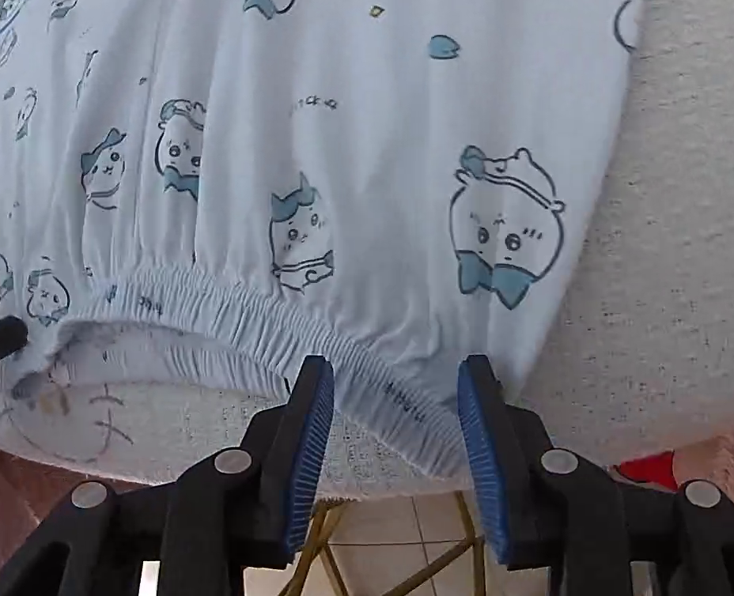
Query: is pixel (428, 54) further away than 0.2 m from cam
Result: Nope.
Query: camera to pixel (498, 156) distance pls
Give it in meters. Tell me briefly.
Result: Estimated at 0.118 m.
Query: How far off is pixel (428, 54) from pixel (451, 257)? Give it in meters. Tell me briefly.
Result: Roughly 0.056 m.
Query: Figure out the depth difference between pixel (183, 182) and the closer pixel (622, 368)
Give it in meters. Answer in a sentence.
Result: Pixel (183, 182) is farther by 0.038 m.
Query: For this image, determine the depth of pixel (380, 89). Give it in meters. Tell me briefly.
Result: Depth: 0.127 m.
Query: What is the distance between the camera and pixel (485, 54)? Give it in meters. Tell me briefly.
Result: About 0.116 m from the camera.
